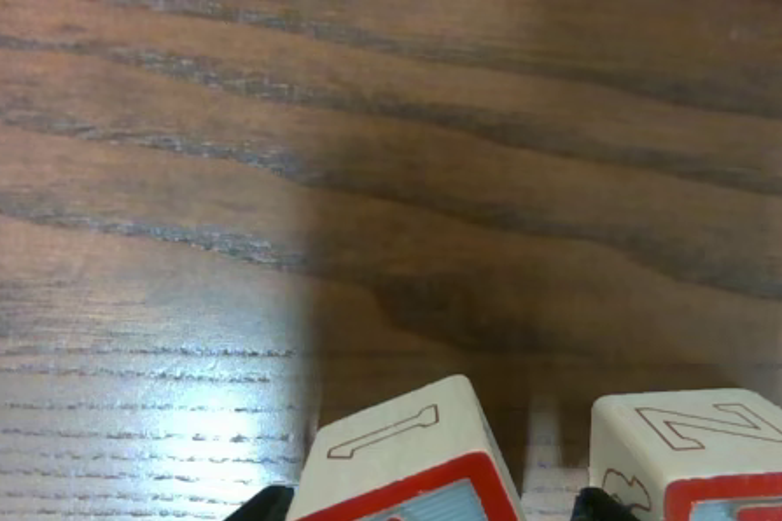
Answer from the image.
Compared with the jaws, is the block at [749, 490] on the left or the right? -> The block at [749, 490] is positioned to the gripper's right.
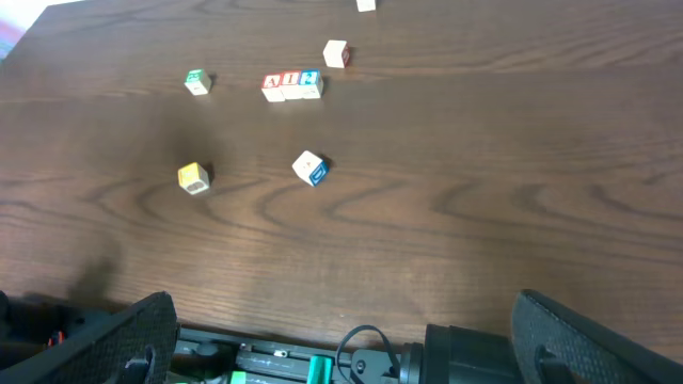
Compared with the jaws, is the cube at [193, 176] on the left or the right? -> The cube at [193, 176] is positioned to the gripper's left.
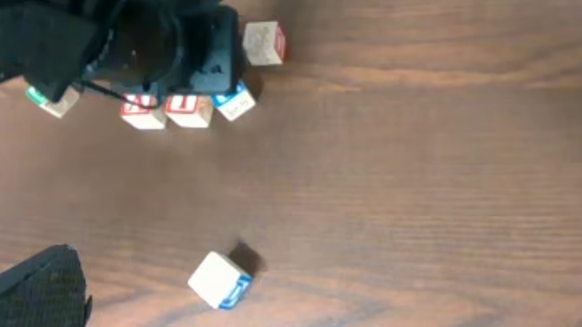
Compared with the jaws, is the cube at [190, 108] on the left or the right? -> The cube at [190, 108] is positioned to the gripper's left.
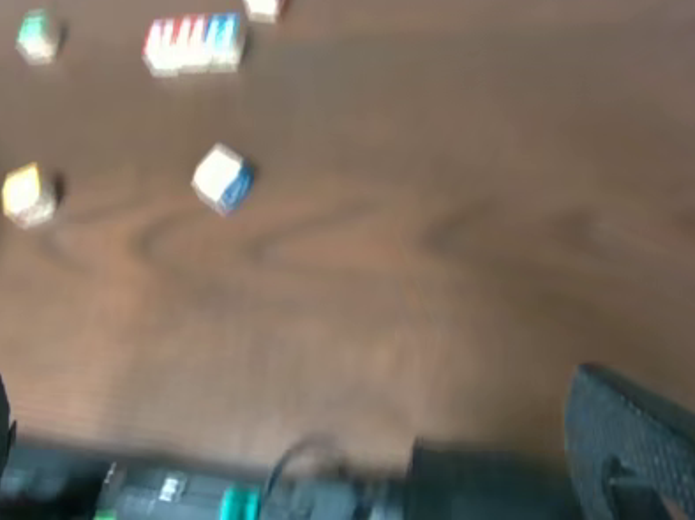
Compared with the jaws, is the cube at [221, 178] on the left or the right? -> The cube at [221, 178] is positioned to the gripper's left.
